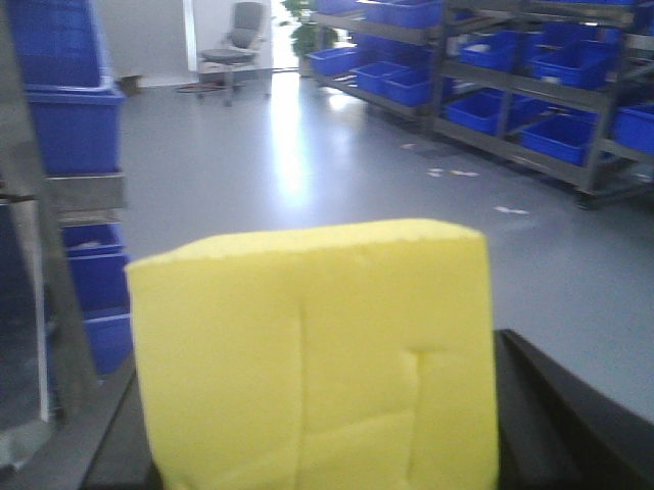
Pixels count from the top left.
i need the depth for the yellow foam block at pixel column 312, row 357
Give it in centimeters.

8.0 centimeters

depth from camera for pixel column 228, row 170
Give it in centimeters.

312.3 centimeters

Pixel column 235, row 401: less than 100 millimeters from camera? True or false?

true

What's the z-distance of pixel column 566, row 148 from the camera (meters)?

2.878 meters

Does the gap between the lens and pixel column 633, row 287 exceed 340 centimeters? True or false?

false

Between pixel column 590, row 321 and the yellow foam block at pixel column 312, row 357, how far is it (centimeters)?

200.0 centimeters

